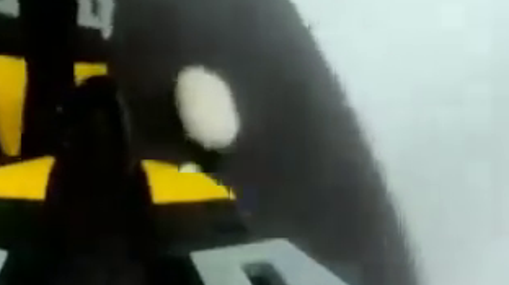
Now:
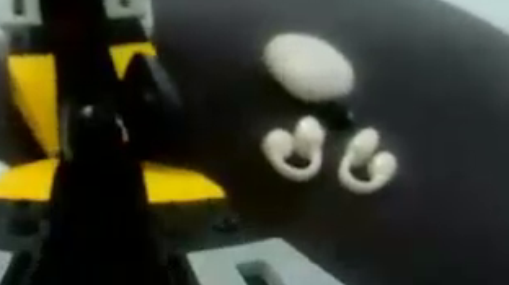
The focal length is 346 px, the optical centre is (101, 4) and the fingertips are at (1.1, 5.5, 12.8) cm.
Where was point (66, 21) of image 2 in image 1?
[40, 12]
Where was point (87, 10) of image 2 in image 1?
[62, 3]
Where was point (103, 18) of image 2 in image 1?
[74, 23]
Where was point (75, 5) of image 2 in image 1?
out of view
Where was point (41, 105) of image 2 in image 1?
[8, 115]
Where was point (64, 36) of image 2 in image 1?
[35, 31]
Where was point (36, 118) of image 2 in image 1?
[1, 124]
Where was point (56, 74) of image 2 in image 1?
[26, 85]
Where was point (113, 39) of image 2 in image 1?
[78, 52]
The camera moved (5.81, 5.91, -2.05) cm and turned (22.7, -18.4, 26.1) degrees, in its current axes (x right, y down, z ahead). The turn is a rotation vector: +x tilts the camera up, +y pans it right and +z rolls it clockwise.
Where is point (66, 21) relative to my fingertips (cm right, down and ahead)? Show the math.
Match in image 1: (40, 12)
Lens distortion: small
Corrected for the turn = (40, 12) rotated by (-22.7, 18.4, -26.1) degrees = (194, 157)
Parallax in y = 157 - 21 = 136 px
Pixels from centre = 157 - 4 = 153 px
Depth = (focal length * move down - pixels from centre * move ahead) / parallax = (346 * 5.91 - 153 * (-2.05)) / 136 = (2044.86 - (-313.65)) / 136 = 2358.51 / 136 = 17.3 cm
Right of the camera = (x - centre x) * depth / focal length = (66 - 101) * 17.3 / 346 = -1.8 cm
Down from the camera = (y - centre y) * depth / focal length = (21 - 4) * 17.3 / 346 = 0.9 cm
From the fingertips = (right, down, depth) - fingertips = (-1.8, 0.9, 17.3) - (1.1, 5.5, 12.8) = (-2.9, -4.6, 4.5) cm
Is that point where the fingertips would close? no
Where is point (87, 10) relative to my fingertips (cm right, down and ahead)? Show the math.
Match in image 1: (62, 3)
Lens distortion: small
Corrected for the turn = (62, 3) rotated by (-22.7, 18.4, -26.1) degrees = (211, 138)
Parallax in y = 138 - 10 = 128 px
Pixels from centre = 138 - 4 = 134 px
Depth = (focal length * move down - pixels from centre * move ahead) / parallax = (346 * 5.91 - 134 * (-2.05)) / 128 = (2044.86 - (-274.7)) / 128 = 2319.56 / 128 = 18.1 cm
Right of the camera = (x - centre x) * depth / focal length = (87 - 101) * 18.1 / 346 = -0.7 cm
Down from the camera = (y - centre y) * depth / focal length = (10 - 4) * 18.1 / 346 = 0.3 cm
From the fingertips = (right, down, depth) - fingertips = (-0.7, 0.3, 18.1) - (1.1, 5.5, 12.8) = (-1.8, -5.2, 5.3) cm
Is that point where the fingertips would close? no
